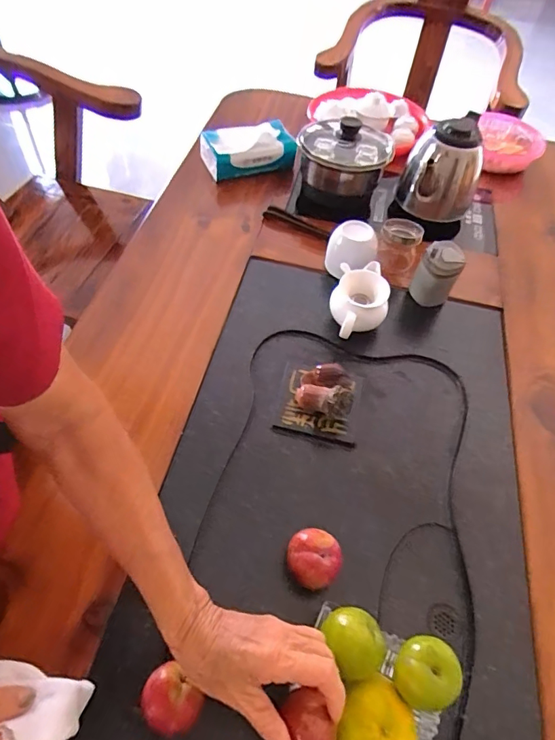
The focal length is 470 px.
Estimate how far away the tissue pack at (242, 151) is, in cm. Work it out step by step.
Edges: (201, 158), (295, 140)
Real span ≈ 17.8 cm
Span in pixels = sqrt((295 - 201)^2 + (158 - 140)^2) = 96 px
Distance from the camera = focal length * real span / span in pixels = 470 * 17.8 / 96 = 87.1 cm
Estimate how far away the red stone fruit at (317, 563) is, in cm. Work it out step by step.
Edges: (314, 527), (314, 591)
Real span ≈ 6.4 cm
Span in pixels = 591 - 527 = 64 px
Distance from the camera = focal length * real span / span in pixels = 470 * 6.4 / 64 = 47.0 cm
